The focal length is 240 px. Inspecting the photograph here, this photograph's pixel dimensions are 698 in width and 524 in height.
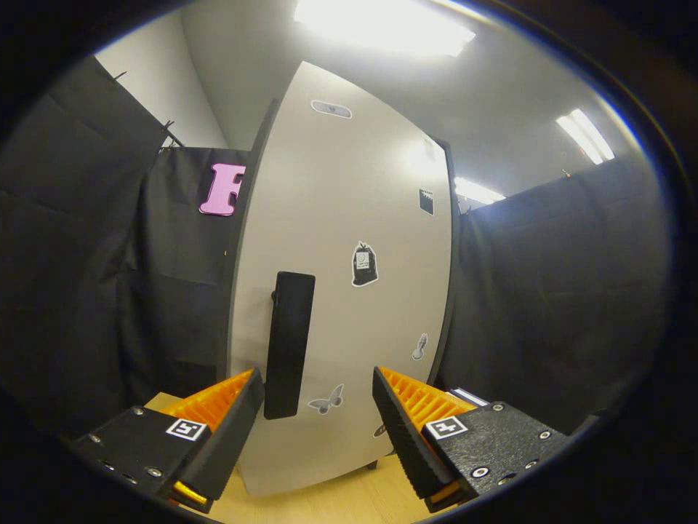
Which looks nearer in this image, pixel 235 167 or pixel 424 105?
pixel 235 167

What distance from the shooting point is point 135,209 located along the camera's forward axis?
68.3 centimetres

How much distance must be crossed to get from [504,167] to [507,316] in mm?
2215

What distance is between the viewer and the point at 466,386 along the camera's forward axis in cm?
102.2

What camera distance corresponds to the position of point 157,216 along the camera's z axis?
2.413 feet

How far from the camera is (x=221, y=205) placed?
0.922 meters

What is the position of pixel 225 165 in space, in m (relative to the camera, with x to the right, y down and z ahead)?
(-0.596, -0.564, 0.985)

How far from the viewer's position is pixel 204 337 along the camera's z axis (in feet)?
2.300

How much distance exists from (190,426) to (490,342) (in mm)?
1321

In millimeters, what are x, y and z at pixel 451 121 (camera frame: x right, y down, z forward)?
(1032, -1544, 1762)

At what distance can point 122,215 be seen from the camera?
607 millimetres

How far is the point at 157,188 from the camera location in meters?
0.762

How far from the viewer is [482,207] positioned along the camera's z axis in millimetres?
1313

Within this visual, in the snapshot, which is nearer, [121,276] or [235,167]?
[121,276]

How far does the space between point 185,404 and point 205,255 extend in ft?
2.922

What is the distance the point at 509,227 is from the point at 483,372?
0.881 metres
